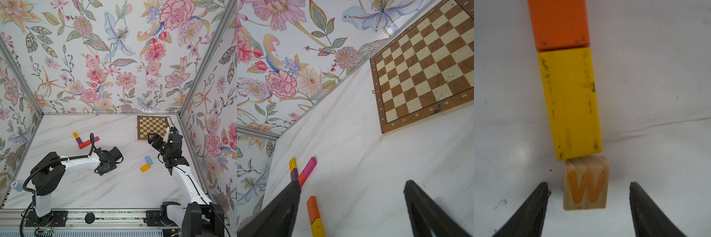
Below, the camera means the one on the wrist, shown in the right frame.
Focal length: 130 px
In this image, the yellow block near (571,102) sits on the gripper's left.
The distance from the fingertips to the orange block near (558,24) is 0.10 m.
